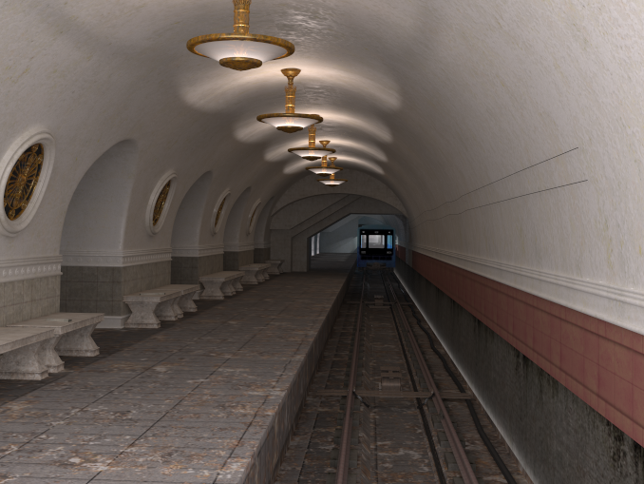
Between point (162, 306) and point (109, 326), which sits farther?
point (162, 306)

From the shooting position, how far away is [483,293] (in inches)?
480

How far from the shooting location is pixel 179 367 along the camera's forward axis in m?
9.68

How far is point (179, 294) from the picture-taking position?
49.0ft

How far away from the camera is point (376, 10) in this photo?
8.20 meters

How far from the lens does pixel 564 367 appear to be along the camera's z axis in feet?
23.5

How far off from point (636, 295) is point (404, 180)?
18.3m

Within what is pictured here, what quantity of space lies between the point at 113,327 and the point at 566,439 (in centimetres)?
807

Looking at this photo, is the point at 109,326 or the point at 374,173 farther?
the point at 374,173

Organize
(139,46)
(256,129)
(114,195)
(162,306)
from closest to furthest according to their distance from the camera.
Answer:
1. (139,46)
2. (114,195)
3. (162,306)
4. (256,129)

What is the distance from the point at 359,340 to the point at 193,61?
10.3m

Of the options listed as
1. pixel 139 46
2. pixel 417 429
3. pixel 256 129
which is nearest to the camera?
pixel 139 46

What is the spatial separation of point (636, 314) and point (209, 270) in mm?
16341

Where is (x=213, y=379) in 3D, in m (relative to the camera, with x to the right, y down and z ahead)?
(-1.14, 1.44, 8.91)

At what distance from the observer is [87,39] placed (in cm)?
830

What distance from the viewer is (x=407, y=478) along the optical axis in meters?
9.46

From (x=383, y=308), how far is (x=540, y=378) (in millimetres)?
22238

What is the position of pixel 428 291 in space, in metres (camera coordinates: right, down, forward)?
(3.12, 1.44, 24.75)

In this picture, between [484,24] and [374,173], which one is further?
[374,173]

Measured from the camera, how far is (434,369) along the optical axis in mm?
16319

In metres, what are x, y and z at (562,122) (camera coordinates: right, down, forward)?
(1.74, -0.87, 6.07)

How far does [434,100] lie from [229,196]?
11545mm

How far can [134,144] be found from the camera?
12317mm
